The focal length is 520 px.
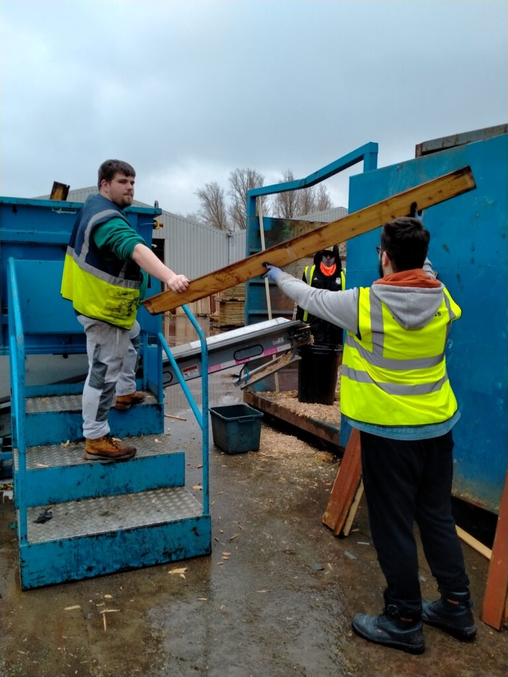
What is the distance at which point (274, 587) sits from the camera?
118 inches

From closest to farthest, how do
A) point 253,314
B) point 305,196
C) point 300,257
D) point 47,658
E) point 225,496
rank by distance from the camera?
point 47,658, point 300,257, point 225,496, point 253,314, point 305,196

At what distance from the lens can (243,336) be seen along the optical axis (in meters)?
5.19

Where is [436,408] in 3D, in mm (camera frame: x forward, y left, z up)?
(2439, -856, -327)

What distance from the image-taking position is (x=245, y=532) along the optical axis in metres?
3.67

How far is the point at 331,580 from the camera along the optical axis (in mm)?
3086

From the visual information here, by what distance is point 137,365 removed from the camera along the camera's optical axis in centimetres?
442

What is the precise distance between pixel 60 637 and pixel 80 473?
1.04 m

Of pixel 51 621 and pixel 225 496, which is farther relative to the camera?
pixel 225 496

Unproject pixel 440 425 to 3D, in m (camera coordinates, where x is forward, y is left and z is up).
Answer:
(2.45, -0.88, -0.41)

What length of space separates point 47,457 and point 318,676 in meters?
2.16

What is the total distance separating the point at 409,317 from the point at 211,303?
1732 centimetres

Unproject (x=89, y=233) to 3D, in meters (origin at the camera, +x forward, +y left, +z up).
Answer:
(3.18, 1.00, 0.64)

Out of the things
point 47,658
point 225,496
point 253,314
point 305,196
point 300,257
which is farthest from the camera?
point 305,196

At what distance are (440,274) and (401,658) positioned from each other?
2.34m

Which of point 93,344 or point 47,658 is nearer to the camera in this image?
point 47,658

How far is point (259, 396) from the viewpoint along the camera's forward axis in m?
6.62

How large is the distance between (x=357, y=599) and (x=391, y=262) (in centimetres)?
186

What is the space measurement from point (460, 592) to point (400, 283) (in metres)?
1.54

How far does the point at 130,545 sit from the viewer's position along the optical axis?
308 cm

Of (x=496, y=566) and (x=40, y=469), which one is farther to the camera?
(x=40, y=469)

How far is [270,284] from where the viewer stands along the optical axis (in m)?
7.28

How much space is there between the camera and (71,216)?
162 inches
